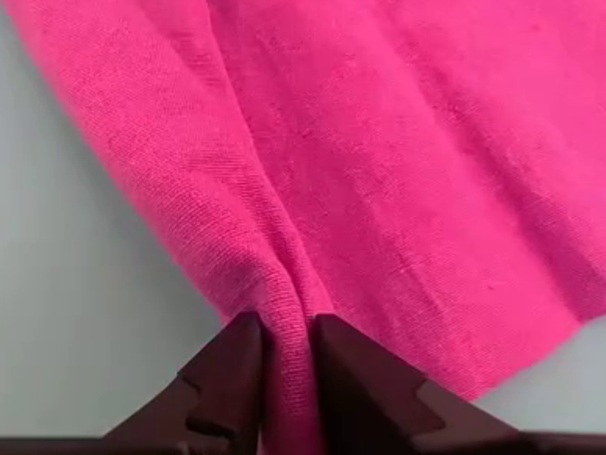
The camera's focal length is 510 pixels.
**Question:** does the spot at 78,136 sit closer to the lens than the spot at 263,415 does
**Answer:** No.

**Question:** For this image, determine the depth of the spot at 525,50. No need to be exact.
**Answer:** 16 cm.

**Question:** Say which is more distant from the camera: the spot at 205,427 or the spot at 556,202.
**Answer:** The spot at 556,202.

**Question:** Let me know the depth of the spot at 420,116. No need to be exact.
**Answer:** 15 cm.

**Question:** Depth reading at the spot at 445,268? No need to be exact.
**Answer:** 13 cm.

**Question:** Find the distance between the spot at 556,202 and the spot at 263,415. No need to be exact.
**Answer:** 10 cm.

